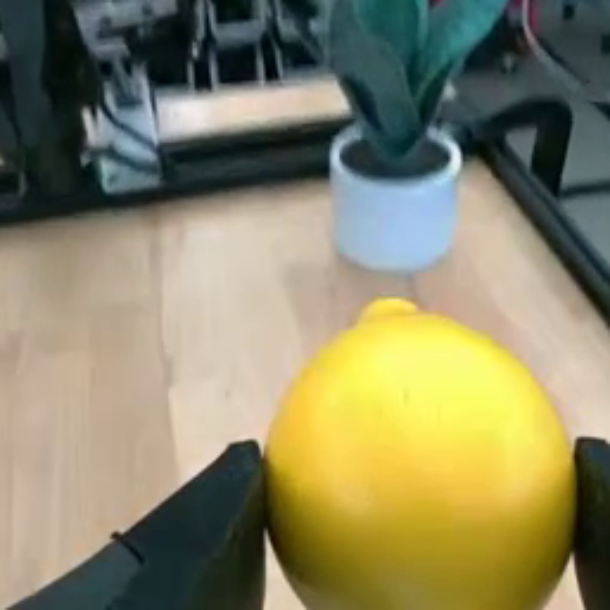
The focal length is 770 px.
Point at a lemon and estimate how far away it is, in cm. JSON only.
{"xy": [416, 523], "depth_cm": 8.9}
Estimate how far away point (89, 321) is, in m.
0.538
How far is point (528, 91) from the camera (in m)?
2.641
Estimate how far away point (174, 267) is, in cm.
58.1
